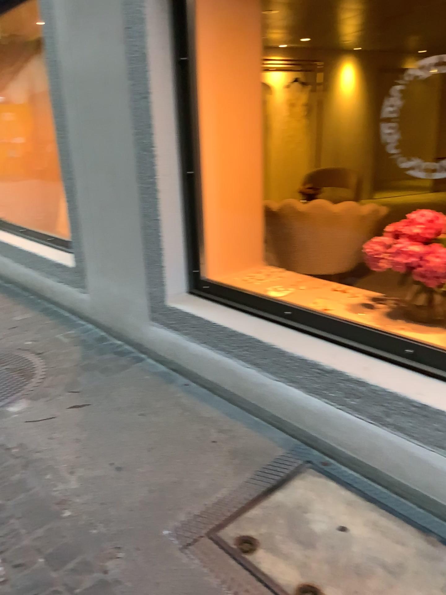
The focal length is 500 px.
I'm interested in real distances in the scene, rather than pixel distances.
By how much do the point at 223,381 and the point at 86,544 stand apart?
896 millimetres

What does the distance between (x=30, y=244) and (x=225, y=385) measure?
226 centimetres

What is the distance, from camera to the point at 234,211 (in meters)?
2.55

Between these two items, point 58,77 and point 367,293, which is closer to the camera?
point 367,293

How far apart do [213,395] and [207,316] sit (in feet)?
1.19

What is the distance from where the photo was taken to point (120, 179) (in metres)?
2.46

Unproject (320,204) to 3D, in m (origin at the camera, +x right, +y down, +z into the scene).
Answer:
(0.64, -0.56, 3.20)

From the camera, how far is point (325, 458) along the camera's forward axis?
1824 mm

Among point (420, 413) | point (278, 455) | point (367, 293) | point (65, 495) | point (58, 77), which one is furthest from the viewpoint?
point (58, 77)

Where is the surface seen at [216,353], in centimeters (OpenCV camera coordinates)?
(-3, 28, 221)

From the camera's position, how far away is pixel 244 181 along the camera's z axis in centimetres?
254

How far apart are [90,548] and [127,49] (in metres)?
1.97

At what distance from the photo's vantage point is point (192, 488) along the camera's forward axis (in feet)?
5.58

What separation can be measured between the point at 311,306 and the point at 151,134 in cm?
105

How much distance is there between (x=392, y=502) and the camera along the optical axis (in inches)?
62.9

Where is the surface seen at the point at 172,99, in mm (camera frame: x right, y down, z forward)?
(-224, -854, 2215)

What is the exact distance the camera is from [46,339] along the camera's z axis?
9.71 ft

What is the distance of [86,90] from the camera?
2.50 meters

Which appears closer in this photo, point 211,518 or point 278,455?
point 211,518

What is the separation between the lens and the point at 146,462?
72.5 inches

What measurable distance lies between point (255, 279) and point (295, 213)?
943 millimetres

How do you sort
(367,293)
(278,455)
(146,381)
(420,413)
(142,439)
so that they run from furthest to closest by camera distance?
(146,381), (367,293), (142,439), (278,455), (420,413)

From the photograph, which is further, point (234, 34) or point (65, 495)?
point (234, 34)
